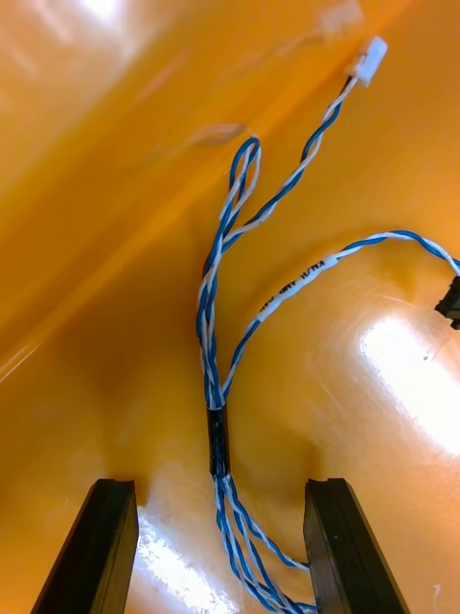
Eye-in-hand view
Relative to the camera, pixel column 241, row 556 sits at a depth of 0.109 m.
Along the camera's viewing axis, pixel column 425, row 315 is 0.097 m out.
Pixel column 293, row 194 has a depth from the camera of 0.088 m.
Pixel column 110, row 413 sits 0.101 m from the camera.
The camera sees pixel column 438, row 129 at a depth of 0.086 m.
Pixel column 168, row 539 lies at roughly 0.111 m from the camera.
